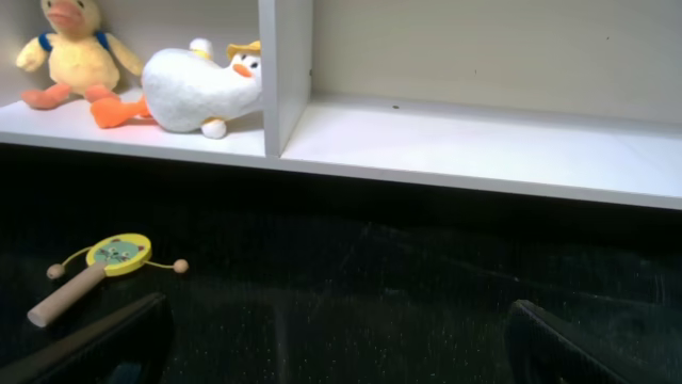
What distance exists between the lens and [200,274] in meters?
0.310

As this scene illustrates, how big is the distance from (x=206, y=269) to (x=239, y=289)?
0.041m

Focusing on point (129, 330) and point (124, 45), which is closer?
point (129, 330)

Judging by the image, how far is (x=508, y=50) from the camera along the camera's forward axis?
0.421 metres

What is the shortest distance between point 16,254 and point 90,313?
117mm

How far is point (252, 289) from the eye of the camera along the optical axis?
0.300 metres

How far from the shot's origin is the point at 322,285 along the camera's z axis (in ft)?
1.011

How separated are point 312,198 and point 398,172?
0.143m

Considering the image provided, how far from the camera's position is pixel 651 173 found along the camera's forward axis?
0.336 m

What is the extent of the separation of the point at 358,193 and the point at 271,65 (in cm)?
20.6

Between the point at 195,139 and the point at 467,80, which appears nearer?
the point at 195,139

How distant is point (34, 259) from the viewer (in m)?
0.313

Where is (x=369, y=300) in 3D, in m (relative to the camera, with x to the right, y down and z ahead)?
(0.026, 0.089, 0.297)

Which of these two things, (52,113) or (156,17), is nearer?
(52,113)

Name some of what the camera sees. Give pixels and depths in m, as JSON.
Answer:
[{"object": "desk", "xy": [372, 288], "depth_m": 0.309}]

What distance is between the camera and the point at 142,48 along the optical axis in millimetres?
428

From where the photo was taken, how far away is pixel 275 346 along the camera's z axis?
257 mm

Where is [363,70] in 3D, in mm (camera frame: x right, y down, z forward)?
(32, -160, 450)
